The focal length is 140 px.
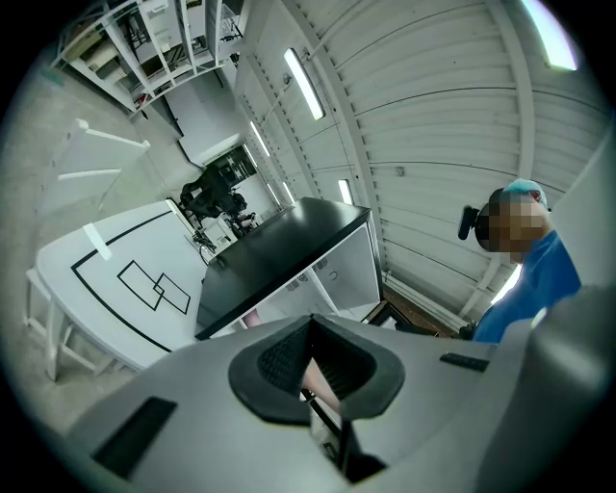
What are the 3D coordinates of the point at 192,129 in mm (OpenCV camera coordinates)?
(-3749, -3726, 3176)

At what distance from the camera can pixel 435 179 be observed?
1.278m

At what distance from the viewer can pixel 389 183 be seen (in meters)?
1.900

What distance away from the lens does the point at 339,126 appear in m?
1.894

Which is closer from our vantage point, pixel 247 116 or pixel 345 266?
pixel 345 266

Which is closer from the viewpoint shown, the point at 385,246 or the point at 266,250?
the point at 266,250

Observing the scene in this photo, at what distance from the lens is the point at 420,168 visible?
1.367m

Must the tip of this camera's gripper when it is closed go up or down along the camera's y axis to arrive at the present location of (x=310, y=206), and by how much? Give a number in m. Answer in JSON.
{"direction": "up", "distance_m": 0.175}

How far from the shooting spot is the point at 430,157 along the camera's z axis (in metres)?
1.171

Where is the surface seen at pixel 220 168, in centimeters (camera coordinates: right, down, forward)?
(-119.5, -103.9, 168.1)

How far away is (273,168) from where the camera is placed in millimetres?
4168

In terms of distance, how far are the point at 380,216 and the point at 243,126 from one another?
4.945 meters

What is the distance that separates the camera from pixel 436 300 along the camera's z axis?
2.246 metres

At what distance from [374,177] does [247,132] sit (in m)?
4.398

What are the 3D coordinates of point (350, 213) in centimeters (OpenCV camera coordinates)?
(9.6, -7.2, 31.9)

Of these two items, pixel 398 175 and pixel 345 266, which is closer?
pixel 345 266

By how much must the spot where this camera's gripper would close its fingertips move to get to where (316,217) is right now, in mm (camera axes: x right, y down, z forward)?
(12, -126, 264)

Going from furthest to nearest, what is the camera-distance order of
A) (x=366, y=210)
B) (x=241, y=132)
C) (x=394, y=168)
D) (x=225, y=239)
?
(x=241, y=132) > (x=225, y=239) > (x=394, y=168) > (x=366, y=210)

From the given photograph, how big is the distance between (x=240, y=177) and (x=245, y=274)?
4.904 m

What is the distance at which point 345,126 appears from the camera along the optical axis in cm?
165.1

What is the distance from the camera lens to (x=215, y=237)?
2536 millimetres

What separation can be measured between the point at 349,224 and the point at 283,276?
6.58 inches

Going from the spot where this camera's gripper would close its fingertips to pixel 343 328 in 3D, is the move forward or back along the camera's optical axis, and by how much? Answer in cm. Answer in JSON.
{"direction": "back", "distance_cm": 2.7}

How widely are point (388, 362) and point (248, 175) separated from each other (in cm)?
514.9

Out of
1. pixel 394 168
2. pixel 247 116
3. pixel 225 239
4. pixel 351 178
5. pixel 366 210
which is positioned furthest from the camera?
pixel 247 116

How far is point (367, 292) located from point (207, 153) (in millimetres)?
5727

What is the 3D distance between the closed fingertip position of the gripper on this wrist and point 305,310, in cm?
55.9
